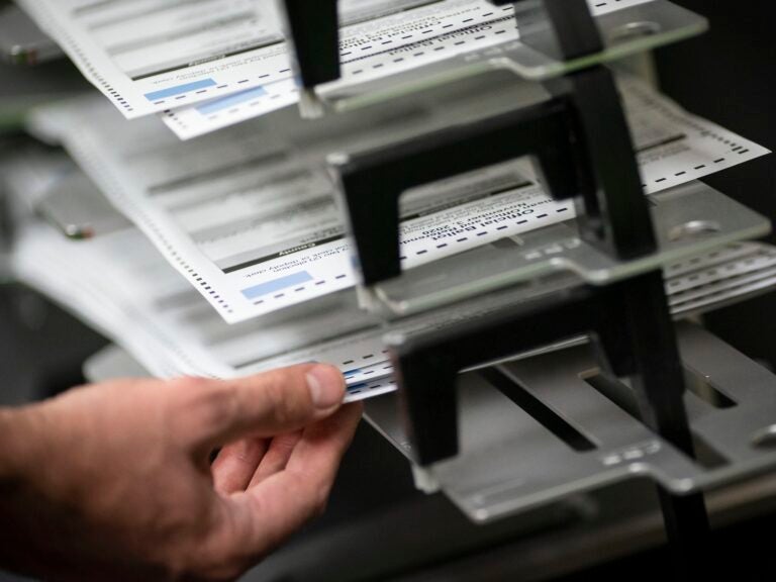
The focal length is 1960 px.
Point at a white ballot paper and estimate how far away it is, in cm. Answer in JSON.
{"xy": [296, 219], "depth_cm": 83.4}
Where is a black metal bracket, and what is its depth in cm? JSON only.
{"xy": [448, 160], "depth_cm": 67.0}
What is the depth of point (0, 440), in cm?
65.2
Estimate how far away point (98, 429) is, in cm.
67.4
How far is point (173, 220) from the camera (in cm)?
85.9
